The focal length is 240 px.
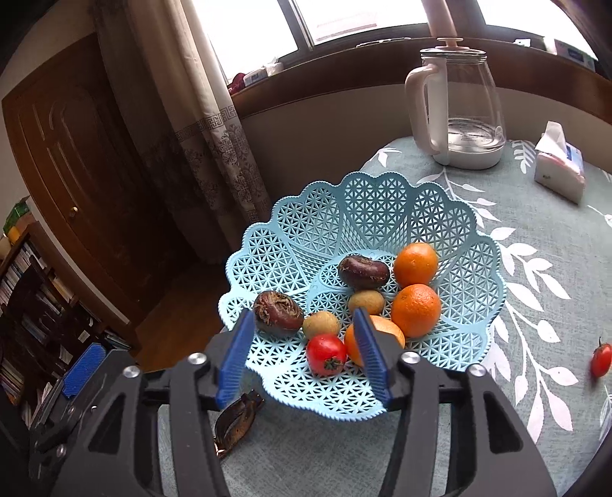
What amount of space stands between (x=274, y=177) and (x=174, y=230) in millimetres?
998

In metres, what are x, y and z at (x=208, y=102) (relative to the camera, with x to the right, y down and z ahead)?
(-0.332, -0.519, 0.647)

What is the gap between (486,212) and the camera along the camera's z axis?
21.2 cm

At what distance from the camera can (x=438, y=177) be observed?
0.935 feet

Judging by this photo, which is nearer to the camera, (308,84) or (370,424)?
(370,424)

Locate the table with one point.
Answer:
[536,291]

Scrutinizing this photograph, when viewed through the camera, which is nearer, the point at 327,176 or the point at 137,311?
the point at 327,176

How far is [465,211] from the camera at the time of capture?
0.536ft

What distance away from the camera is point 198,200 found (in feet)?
3.97

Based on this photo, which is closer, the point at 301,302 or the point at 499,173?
the point at 301,302

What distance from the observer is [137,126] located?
0.93m

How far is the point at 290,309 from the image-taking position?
0.18 metres

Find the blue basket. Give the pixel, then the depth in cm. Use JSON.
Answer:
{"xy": [451, 226], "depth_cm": 17.8}

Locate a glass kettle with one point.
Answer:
(457, 111)

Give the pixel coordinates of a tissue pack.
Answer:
(560, 168)

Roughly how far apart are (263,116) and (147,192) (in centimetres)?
104.9

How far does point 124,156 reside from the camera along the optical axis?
108.8cm

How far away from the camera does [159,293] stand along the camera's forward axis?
59.33 inches

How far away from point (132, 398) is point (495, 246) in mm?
217

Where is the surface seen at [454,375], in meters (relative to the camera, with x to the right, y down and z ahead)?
(0.056, 0.046, 0.066)
